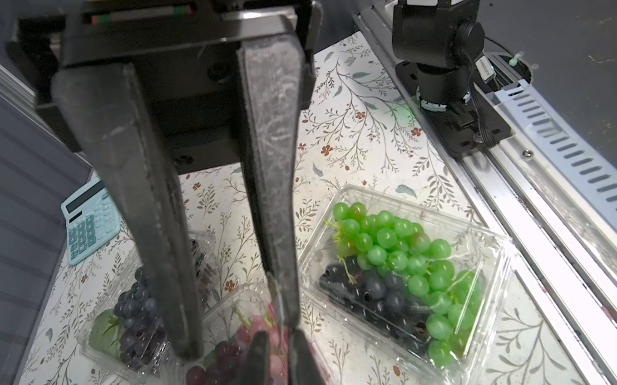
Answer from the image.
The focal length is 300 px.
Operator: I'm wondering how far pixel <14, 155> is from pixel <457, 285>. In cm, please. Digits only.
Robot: 82.0
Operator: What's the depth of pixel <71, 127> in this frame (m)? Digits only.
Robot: 0.077
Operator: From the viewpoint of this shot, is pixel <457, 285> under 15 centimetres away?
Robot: no
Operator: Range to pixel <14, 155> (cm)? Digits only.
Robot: 57.9
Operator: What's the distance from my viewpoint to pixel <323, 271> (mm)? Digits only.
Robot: 377
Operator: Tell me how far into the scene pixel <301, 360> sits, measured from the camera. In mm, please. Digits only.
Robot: 82
